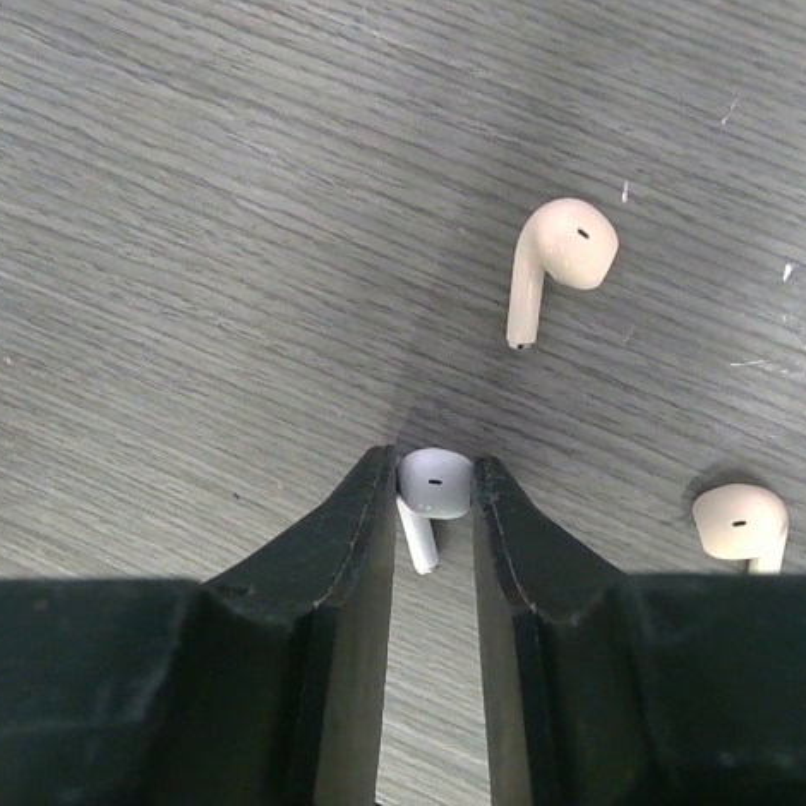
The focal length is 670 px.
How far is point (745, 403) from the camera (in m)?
0.136
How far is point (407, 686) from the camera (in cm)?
17.3
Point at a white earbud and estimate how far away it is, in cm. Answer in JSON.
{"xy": [566, 240], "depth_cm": 12.1}
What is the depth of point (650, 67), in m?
0.122
